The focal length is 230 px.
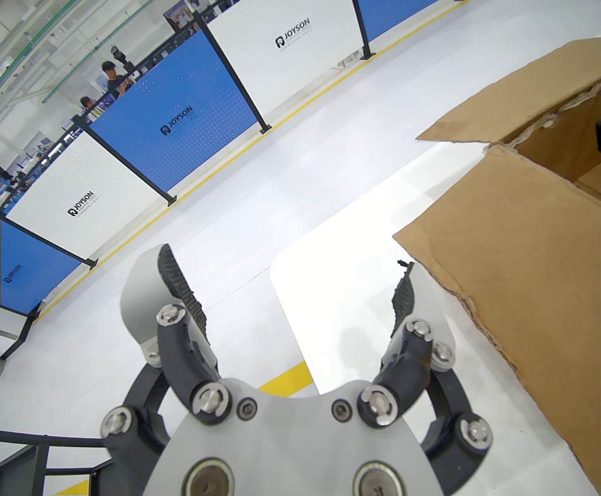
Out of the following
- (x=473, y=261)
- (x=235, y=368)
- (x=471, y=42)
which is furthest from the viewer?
(x=471, y=42)

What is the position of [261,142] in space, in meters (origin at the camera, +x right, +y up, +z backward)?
(-0.329, 1.207, -2.442)

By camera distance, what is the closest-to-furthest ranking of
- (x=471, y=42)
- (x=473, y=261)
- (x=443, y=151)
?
(x=473, y=261) < (x=443, y=151) < (x=471, y=42)

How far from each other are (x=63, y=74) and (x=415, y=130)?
25.706 ft

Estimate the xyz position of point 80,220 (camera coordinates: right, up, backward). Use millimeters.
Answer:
(-2458, 372, -2488)

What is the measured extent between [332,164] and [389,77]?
1.159m

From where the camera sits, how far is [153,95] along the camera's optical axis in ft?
6.667

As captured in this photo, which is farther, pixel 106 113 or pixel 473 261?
pixel 106 113

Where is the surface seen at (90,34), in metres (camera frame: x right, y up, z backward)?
(-4.643, 5.042, -4.522)

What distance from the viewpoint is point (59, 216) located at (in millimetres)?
2378

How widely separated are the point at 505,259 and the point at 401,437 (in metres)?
0.169

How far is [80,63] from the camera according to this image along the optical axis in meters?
4.557

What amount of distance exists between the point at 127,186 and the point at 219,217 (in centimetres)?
135.3

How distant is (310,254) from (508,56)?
2.359 meters

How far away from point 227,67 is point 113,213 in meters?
2.053

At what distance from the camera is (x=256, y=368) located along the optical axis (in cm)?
115.5

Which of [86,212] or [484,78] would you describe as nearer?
[484,78]

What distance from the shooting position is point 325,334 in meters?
0.329

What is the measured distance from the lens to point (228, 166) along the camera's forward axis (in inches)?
97.58

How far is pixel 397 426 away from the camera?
7.0cm

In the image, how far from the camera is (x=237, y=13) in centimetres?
185.8

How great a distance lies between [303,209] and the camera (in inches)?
62.09

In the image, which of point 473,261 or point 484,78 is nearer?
point 473,261
